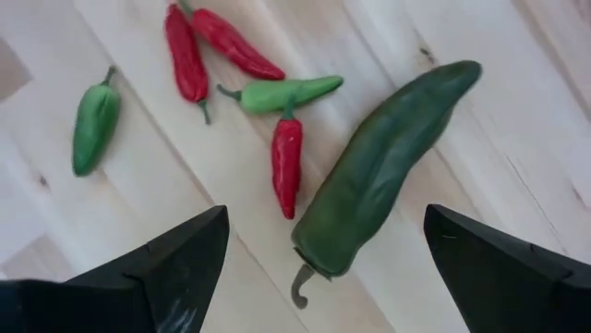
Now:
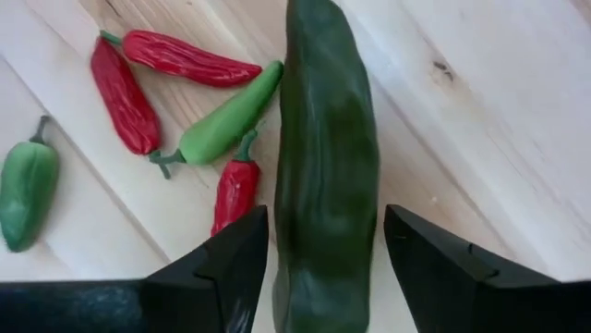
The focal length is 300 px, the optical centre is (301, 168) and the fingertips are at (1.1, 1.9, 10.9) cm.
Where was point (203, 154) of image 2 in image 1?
[260, 104]
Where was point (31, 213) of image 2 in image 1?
[98, 143]
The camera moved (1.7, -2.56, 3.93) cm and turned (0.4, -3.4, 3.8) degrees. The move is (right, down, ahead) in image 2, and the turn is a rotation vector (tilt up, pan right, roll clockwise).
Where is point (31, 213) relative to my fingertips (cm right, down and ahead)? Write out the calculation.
Same point in image 1: (98, 143)
Lens distortion: small
Without the rotation = (98, 143) rotated by (-0.4, 3.4, -3.8) degrees = (122, 158)
Parallax in x = 122 - 31 = 91 px
Pixels from centre = 122 - 301 = -179 px
Depth = (focal length * move right - pixels from centre * move ahead) / parallax = (300 * 1.7 - (-179) * 3.93) / 91 = (510 - (-703.47)) / 91 = 1213.47 / 91 = 13.3 cm
Right of the camera = (x - centre x) * depth / focal length = (31 - 301) * 13.3 / 300 = -12.0 cm
Down from the camera = (y - centre y) * depth / focal length = (213 - 168) * 13.3 / 300 = 2.0 cm
From the fingertips = (right, down, depth) - fingertips = (-12.0, 2.0, 13.3) - (1.1, 1.9, 10.9) = (-13.1, 0.1, 2.4) cm
Between the fingers? no
